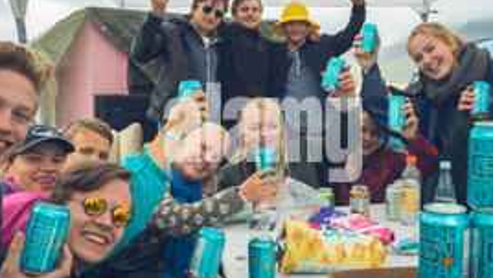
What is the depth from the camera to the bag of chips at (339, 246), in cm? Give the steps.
Edges: (285, 245), (386, 255)
True size across the view: about 28.0 cm
Apparent size = sqrt((386 - 285)^2 + (255 - 245)^2) = 101 px
Focal length: about 450 px
Depth = focal length * true size / apparent size = 450 * 28.0 / 101 = 124.8 cm
